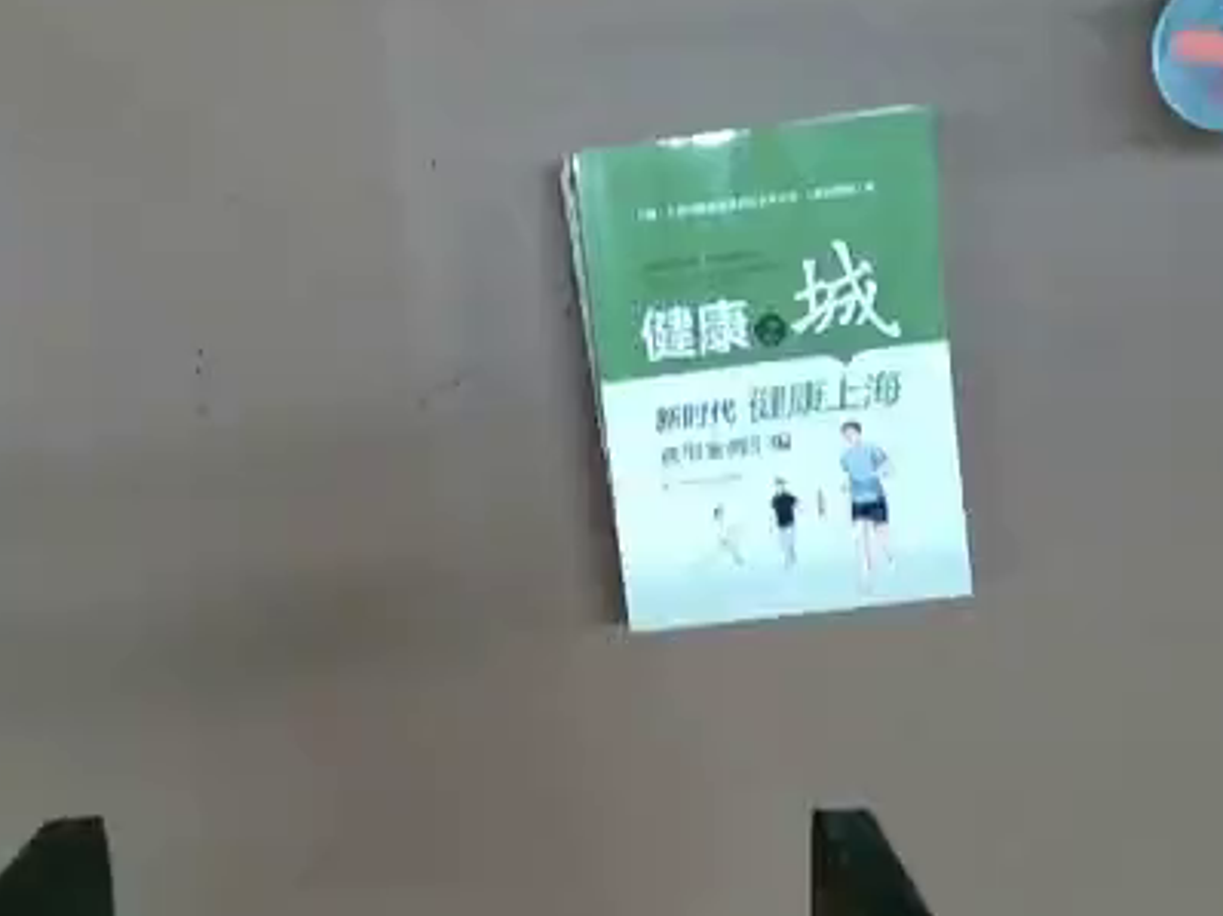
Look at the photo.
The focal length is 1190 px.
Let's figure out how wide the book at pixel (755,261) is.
17.4 cm.
